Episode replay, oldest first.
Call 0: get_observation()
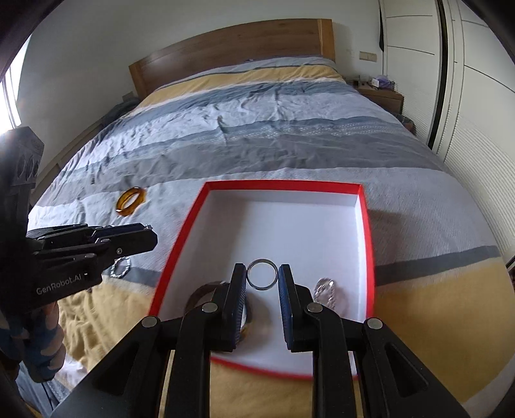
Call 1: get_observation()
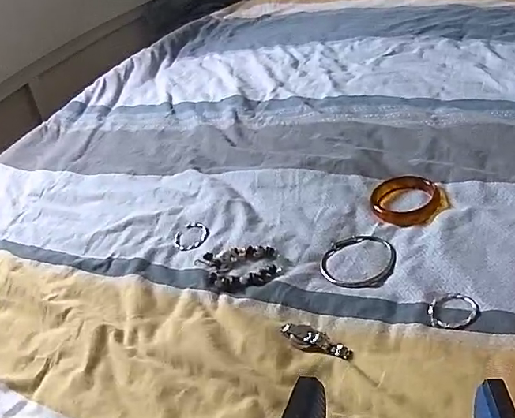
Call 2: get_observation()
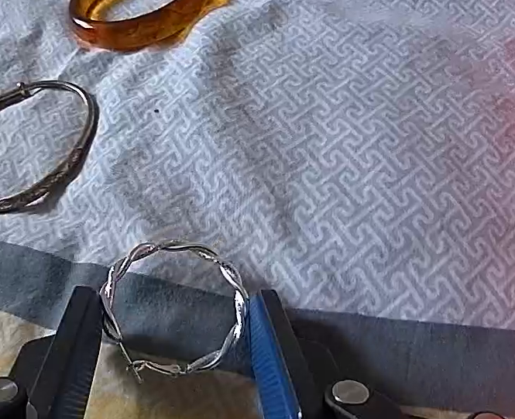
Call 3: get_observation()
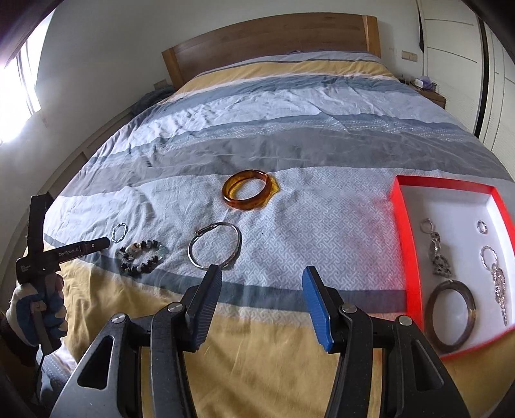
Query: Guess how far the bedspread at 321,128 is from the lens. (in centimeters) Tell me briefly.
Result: It's about 37.7 cm away.
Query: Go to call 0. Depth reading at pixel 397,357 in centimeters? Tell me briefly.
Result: Roughly 4.5 cm.
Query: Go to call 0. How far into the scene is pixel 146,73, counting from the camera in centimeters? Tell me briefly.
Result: Estimated at 126.1 cm.
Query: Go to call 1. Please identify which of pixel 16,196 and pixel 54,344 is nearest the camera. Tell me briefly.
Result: I'd say pixel 54,344.
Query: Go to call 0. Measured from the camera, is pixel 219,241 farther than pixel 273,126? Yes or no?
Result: No.
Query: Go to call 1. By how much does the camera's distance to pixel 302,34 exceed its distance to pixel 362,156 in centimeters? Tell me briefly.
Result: 63.5 cm farther.
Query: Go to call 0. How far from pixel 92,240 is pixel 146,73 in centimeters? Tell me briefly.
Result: About 204.0 cm, straight-line.
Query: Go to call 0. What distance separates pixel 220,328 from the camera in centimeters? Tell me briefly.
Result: I'd estimate 6.9 cm.
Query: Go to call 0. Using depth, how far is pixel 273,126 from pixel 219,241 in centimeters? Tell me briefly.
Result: About 34.7 cm apart.
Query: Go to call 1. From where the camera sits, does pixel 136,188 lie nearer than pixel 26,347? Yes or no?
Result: No.
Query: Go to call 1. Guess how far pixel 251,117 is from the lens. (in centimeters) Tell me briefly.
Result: 80.5 cm or so.
